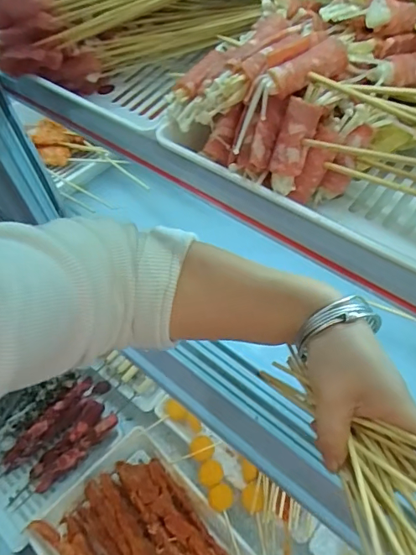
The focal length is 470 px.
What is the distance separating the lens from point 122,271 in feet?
1.126

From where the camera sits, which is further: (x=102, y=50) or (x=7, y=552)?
(x=7, y=552)

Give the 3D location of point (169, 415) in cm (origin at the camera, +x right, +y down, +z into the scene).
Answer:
(-5.9, 21.5, 75.8)

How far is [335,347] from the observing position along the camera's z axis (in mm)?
314

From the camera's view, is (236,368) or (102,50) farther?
(236,368)

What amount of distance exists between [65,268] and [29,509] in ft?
1.884

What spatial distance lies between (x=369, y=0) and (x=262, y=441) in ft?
1.242

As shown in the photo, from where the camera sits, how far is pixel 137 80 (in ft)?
1.395

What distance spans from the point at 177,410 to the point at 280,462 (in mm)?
327

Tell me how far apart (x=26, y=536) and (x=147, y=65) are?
2.132ft

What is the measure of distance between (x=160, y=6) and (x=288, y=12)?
13.0 centimetres

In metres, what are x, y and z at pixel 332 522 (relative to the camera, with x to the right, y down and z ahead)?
(0.109, 0.212, 0.419)

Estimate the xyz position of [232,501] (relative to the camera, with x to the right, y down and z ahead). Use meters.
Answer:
(0.037, 0.320, 0.697)

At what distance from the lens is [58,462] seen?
0.744 m

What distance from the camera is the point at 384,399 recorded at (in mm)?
296

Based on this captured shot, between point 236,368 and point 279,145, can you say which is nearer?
point 279,145

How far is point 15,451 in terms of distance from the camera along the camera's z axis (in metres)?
0.760

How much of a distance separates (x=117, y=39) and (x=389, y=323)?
378 millimetres

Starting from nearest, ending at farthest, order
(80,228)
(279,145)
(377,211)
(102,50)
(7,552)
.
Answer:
1. (279,145)
2. (377,211)
3. (80,228)
4. (102,50)
5. (7,552)

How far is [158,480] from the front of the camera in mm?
703

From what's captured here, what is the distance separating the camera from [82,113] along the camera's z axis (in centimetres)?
40.5

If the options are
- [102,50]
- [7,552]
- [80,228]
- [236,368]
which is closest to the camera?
[80,228]

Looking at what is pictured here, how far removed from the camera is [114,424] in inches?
30.07
